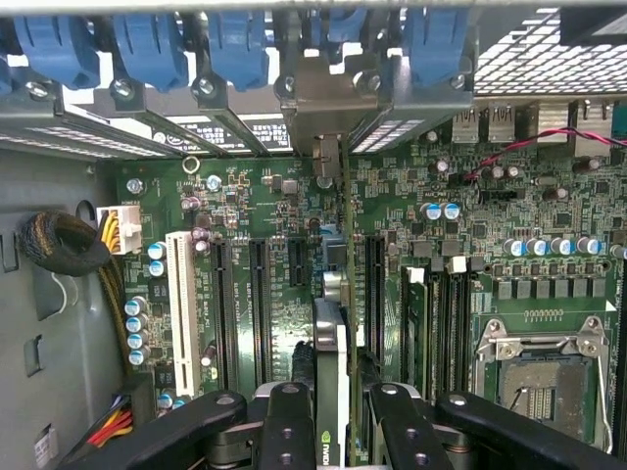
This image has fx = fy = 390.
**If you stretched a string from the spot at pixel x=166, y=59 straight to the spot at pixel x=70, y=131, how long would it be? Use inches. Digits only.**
2.2

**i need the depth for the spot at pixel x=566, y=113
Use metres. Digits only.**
0.175

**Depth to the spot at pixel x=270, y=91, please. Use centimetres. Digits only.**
9.7

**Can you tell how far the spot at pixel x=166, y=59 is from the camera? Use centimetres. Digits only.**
8.0

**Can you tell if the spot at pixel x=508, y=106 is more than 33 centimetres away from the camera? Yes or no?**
No.

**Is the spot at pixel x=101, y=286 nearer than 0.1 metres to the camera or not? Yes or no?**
No.

